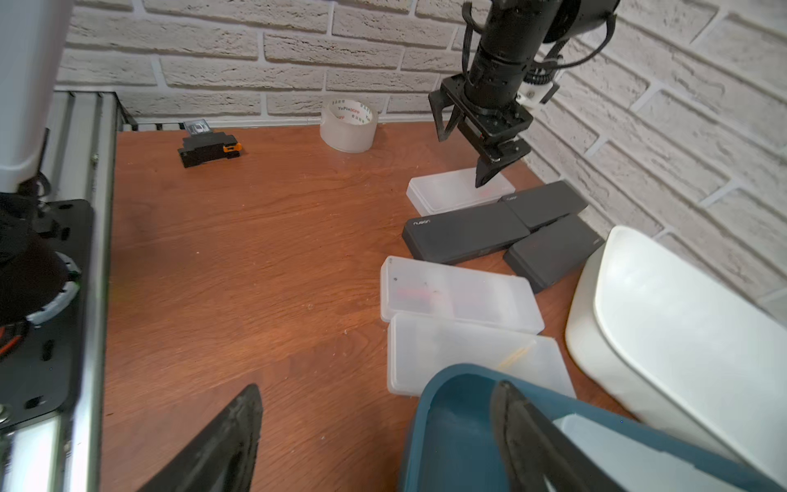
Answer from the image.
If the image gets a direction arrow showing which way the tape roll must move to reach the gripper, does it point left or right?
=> right
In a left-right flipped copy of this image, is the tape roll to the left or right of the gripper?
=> right
